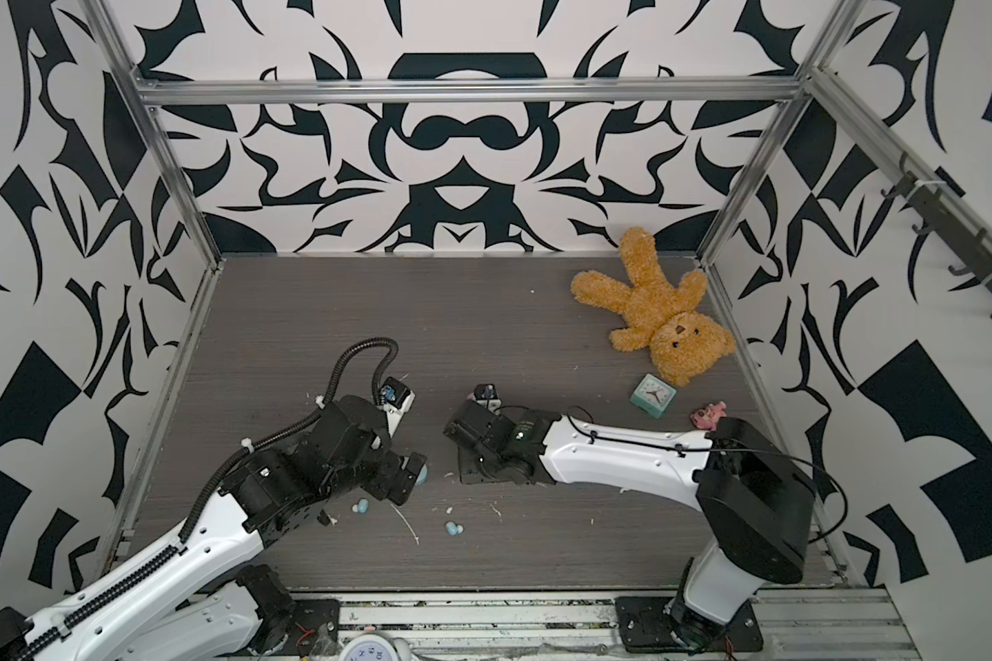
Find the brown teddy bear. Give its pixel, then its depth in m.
(686, 342), 0.981 m
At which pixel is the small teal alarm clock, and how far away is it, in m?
(651, 393), 0.991 m
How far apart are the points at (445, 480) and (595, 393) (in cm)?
33.8
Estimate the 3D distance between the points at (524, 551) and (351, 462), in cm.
41.1
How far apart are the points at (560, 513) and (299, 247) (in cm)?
83.5
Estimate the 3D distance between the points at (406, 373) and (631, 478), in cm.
56.3
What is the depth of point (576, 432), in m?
0.586
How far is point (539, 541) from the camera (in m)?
0.837
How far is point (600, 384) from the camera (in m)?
0.995
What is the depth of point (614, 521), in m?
0.858
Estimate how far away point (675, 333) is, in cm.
98.4
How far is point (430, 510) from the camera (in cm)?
86.8
